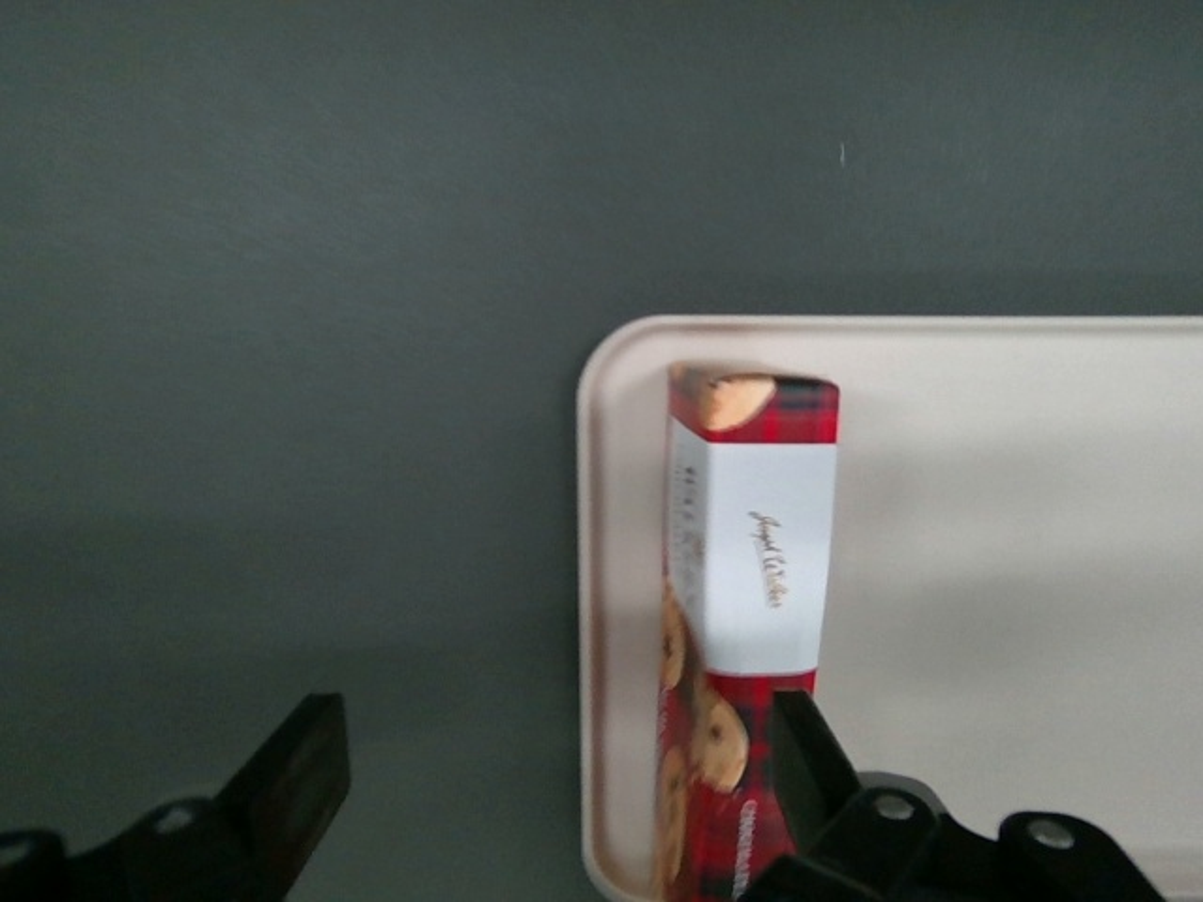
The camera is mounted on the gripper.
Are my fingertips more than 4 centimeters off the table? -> yes
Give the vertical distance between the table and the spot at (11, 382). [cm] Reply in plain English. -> Its height is 0 centimeters.
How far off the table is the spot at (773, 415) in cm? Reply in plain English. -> Its height is 7 centimeters.
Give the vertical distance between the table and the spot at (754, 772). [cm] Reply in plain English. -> Its height is 7 centimeters.
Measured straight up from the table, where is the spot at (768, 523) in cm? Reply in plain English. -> Its height is 7 centimeters.
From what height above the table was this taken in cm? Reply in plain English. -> It's 25 centimeters up.
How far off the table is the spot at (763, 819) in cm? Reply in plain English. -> It's 7 centimeters up.
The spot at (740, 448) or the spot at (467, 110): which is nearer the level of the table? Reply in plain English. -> It's the spot at (467, 110).
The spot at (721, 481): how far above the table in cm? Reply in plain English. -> Its height is 7 centimeters.
